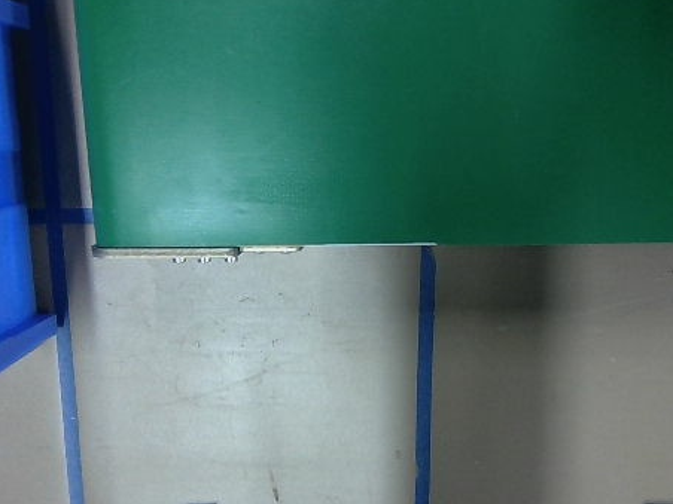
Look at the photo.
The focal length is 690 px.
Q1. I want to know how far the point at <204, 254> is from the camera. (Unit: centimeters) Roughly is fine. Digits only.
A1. 38

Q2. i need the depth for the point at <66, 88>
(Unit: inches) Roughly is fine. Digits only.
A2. 17

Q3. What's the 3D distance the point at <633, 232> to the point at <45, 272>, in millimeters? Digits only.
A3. 363

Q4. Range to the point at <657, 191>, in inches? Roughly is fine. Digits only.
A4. 14

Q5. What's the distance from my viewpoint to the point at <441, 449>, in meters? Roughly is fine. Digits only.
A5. 0.47

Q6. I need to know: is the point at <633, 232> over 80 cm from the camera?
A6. no

